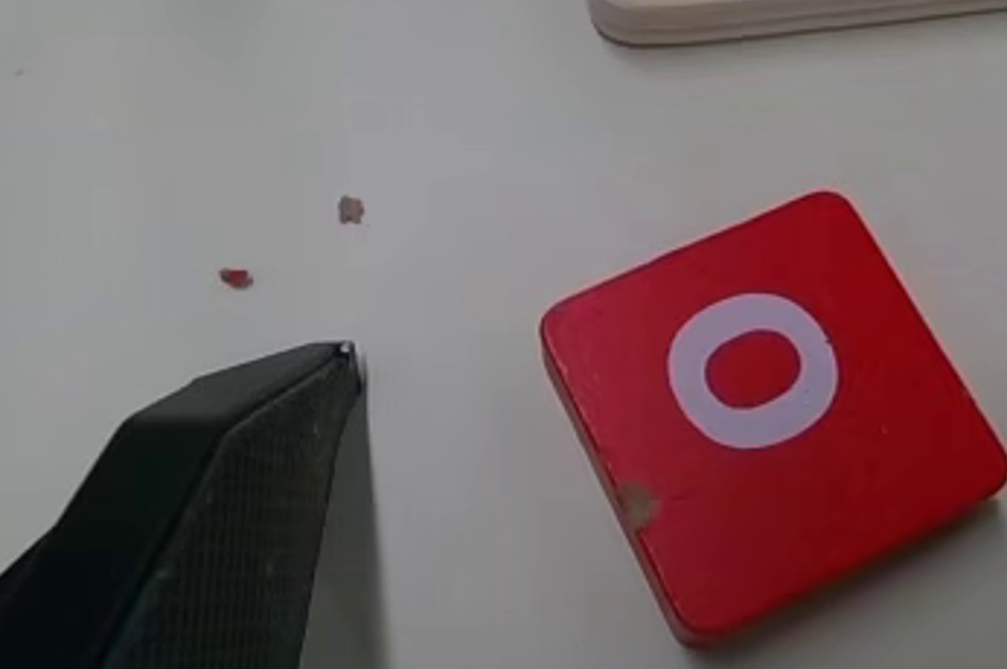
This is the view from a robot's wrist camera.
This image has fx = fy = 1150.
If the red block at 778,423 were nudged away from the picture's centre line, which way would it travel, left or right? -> Right
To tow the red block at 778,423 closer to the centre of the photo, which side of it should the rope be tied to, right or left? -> Left
